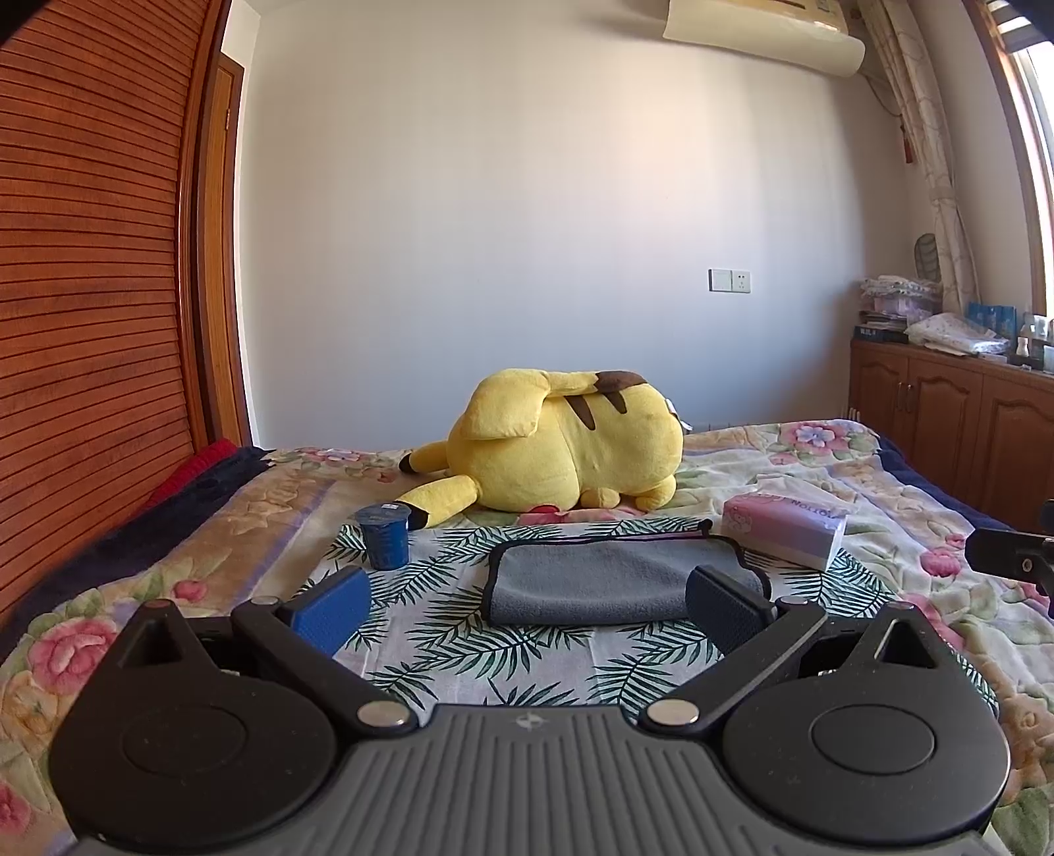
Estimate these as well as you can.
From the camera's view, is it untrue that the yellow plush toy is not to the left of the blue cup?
no

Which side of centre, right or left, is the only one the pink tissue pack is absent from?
left

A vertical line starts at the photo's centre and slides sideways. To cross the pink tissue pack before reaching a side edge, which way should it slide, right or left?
right

